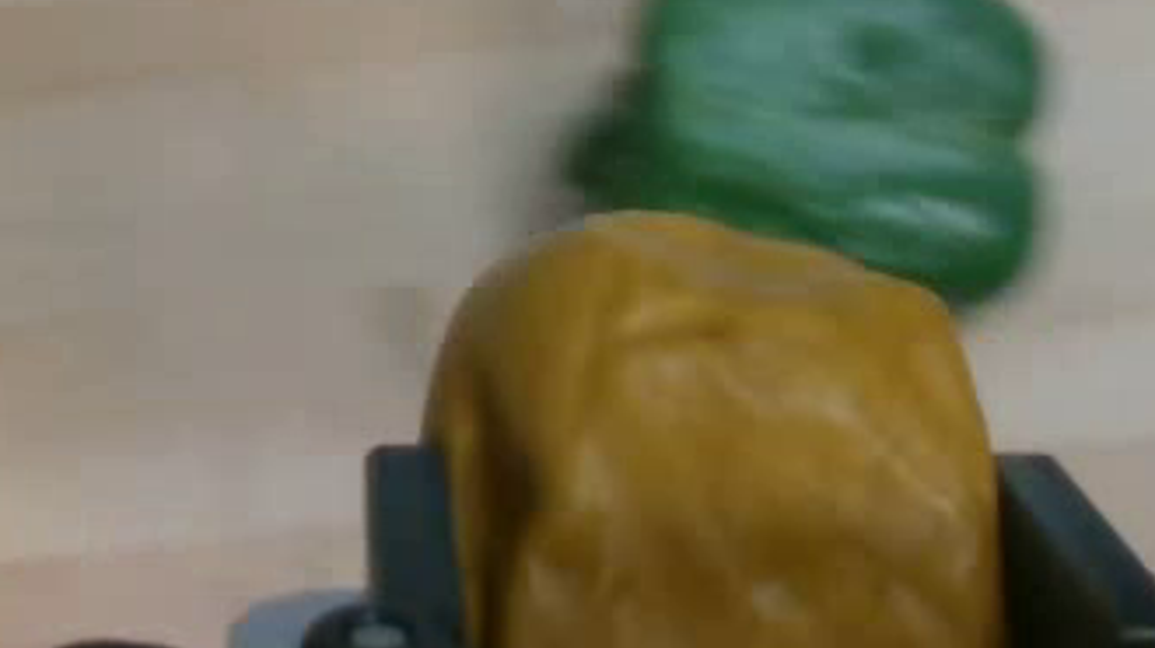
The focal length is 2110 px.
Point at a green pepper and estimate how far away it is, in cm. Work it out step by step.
Pixel: (834, 110)
Opposite edges: (632, 50), (1034, 157)
Size in the image = sqrt((1034 - 632)**2 + (157 - 50)**2) = 416 px
Physical size ~ 7.7 cm
Distance = focal length * physical size / size in the image = 2110 * 7.7 / 416 = 39.1 cm
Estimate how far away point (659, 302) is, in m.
0.171
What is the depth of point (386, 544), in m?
0.156
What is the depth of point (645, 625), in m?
0.155
